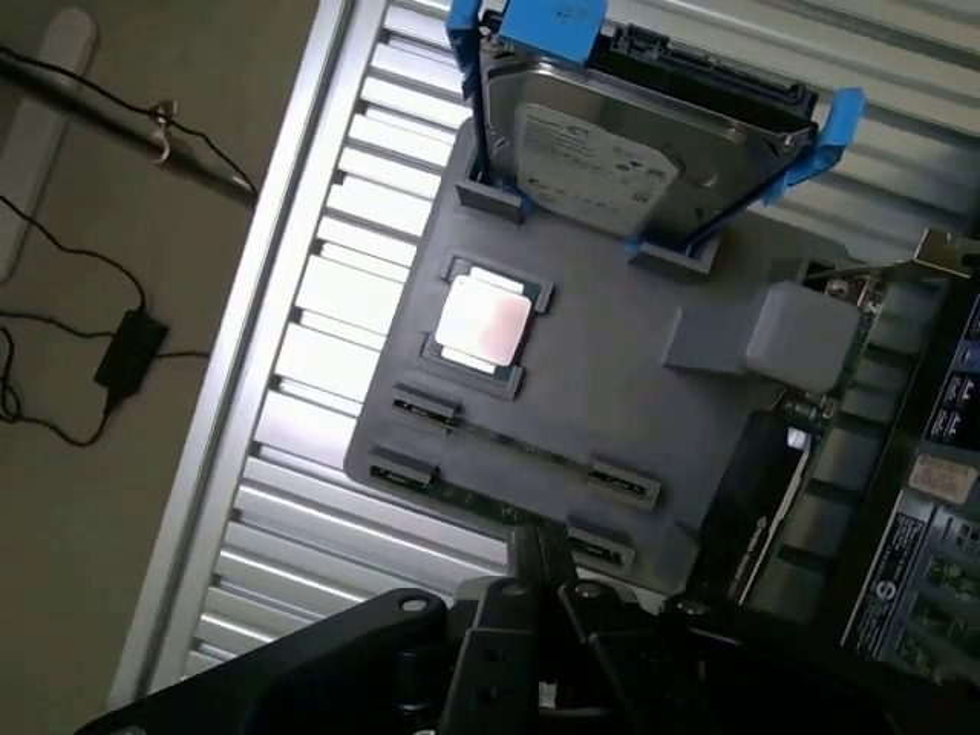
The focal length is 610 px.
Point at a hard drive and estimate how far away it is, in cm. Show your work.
Pixel: (597, 146)
Opposite edges: (481, 83), (773, 180)
Span in pixels = √((773 − 481)² + (180 − 83)²) = 308 px
True span ≈ 10.0 cm
Distance = focal length × true span ÷ span in pixels = 610 × 10.0 ÷ 308 = 19.8 cm
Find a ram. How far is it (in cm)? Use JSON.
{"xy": [513, 444], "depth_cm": 32.3}
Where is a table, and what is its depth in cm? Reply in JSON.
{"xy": [308, 328], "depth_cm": 33.8}
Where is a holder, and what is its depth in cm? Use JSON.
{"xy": [613, 415], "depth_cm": 32.2}
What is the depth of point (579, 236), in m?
0.32
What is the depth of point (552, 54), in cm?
16.6
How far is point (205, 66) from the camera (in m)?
1.21
